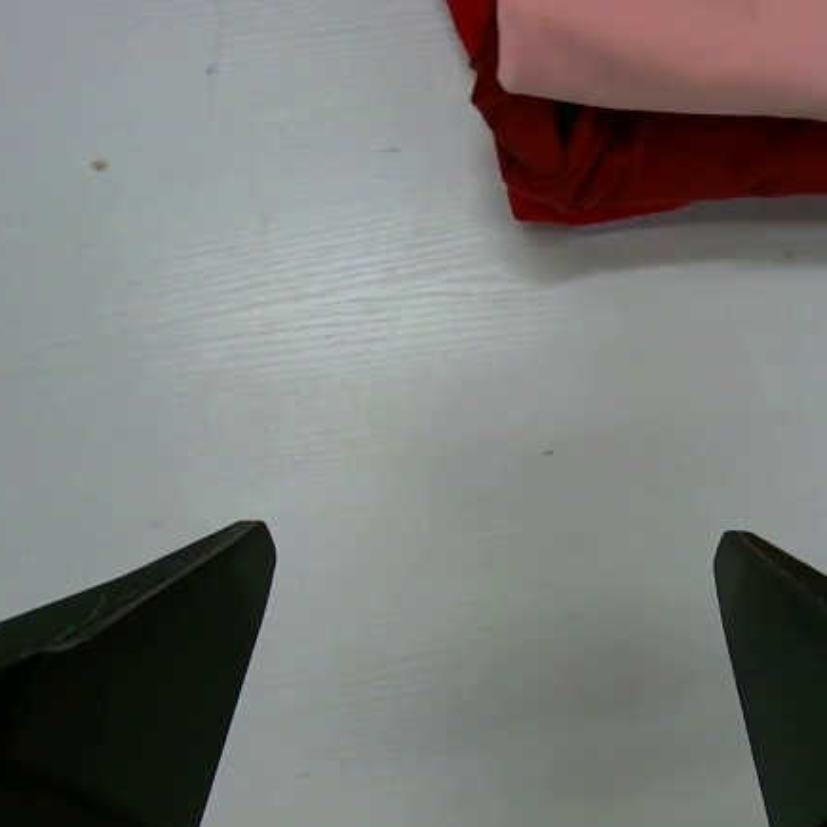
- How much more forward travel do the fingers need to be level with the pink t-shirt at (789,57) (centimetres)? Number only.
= 19.5
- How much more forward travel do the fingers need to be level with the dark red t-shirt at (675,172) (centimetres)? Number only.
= 20.5
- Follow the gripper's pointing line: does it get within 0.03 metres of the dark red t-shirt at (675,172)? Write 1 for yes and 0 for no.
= 0
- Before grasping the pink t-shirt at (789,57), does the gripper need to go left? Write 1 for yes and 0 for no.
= 0
